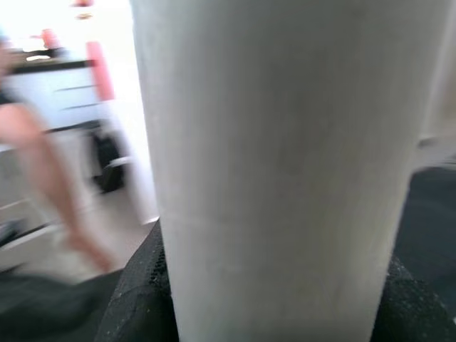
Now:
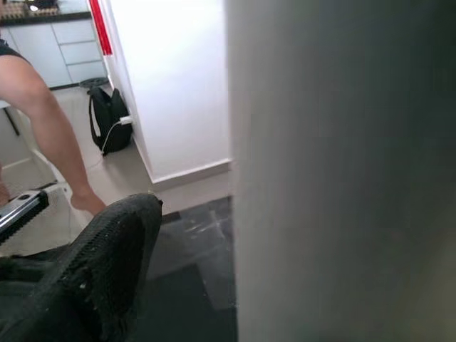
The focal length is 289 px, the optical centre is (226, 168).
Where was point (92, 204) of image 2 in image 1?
[86, 244]
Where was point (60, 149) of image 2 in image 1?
[54, 190]
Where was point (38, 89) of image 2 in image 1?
[32, 132]
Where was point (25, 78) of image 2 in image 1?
[21, 124]
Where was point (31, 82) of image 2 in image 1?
[27, 127]
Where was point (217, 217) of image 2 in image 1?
hidden
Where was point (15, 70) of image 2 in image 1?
[12, 117]
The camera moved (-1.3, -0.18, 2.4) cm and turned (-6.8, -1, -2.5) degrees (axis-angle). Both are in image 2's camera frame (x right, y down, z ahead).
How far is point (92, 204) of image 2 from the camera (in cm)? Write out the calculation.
Match in image 1: (86, 244)
Lens distortion: small
Without the rotation = (86, 244) rotated by (6.8, 1, 2.5) degrees = (93, 202)
Disparity in y = 202 - 204 = -2 px, too small to triangulate
Depth by eye: about 103.1 cm
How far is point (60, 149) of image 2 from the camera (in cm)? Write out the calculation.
Match in image 1: (54, 190)
Lens distortion: small
Without the rotation = (54, 190) rotated by (6.8, 1, 2.5) degrees = (61, 148)
Disparity in x = 61 - 60 = 1 px, too small to triangulate
Depth by eye: about 92.9 cm
